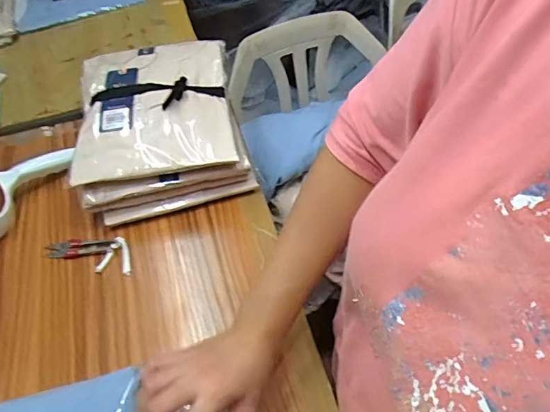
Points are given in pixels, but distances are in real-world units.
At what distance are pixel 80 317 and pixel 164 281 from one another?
125mm

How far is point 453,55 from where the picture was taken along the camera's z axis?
0.861 ft

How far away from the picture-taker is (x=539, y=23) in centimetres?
18.5

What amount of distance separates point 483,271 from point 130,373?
37.4 centimetres

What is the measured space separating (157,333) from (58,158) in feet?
0.98

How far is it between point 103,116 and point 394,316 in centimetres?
48.5

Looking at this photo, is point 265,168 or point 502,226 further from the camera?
point 265,168

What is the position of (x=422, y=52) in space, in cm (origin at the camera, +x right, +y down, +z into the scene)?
(9.2, -9.6, 28.5)

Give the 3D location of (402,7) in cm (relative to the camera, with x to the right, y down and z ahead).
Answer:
(33.1, -51.6, 117.4)

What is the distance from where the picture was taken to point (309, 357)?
489mm

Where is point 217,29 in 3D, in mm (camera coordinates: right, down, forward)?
(-187, -577, 1462)

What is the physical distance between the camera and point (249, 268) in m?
0.56

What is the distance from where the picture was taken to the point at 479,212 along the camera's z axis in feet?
0.66

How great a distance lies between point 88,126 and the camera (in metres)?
0.59

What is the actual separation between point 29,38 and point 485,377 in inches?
37.89

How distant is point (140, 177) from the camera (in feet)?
1.83

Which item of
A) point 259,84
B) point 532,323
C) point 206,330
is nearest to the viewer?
point 532,323

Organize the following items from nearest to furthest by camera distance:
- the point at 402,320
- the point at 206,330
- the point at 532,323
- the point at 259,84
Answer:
the point at 532,323, the point at 402,320, the point at 206,330, the point at 259,84

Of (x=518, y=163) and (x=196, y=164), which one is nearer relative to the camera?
(x=518, y=163)

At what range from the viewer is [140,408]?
36.3 cm

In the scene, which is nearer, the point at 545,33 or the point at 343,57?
the point at 545,33

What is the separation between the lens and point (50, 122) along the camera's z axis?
72.1 cm

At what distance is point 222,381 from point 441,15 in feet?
1.02
